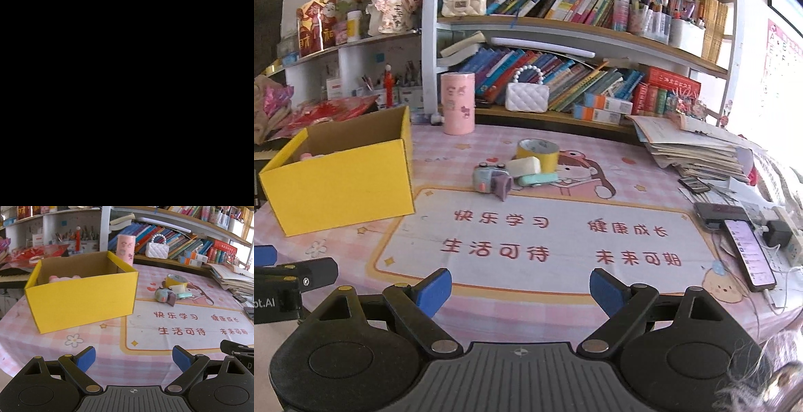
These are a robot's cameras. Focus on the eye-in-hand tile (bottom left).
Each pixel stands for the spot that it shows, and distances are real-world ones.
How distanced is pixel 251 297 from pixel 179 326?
598 mm

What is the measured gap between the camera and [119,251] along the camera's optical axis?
584 mm

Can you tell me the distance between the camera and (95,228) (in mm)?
816

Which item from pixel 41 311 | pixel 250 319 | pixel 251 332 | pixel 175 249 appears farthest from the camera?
pixel 175 249

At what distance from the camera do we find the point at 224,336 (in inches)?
12.44

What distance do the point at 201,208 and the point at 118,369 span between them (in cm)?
88.3

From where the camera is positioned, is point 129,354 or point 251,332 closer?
point 129,354

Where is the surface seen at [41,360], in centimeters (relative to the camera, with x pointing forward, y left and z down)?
(8.1, 6.2, 3.6)

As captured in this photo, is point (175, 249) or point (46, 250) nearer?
point (46, 250)

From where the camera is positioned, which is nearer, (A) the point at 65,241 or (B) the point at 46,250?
(B) the point at 46,250

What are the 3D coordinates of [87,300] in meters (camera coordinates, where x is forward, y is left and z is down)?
(0.276, 0.079, -0.018)

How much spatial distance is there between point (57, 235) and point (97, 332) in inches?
31.98

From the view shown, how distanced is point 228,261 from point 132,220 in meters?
0.65

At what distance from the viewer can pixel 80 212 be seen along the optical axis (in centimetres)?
74.7

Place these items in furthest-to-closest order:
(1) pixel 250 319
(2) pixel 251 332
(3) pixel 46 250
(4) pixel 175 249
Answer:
(4) pixel 175 249 → (3) pixel 46 250 → (1) pixel 250 319 → (2) pixel 251 332

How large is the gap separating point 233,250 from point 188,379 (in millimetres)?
1035

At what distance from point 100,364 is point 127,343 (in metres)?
0.07

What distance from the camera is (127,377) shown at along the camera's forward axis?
26.1 cm

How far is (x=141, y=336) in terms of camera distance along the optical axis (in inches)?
11.68

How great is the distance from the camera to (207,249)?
0.71m

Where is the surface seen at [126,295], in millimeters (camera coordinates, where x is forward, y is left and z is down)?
(313, 1, -30)

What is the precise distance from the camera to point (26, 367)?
0.07 meters

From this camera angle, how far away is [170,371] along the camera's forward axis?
24.7cm
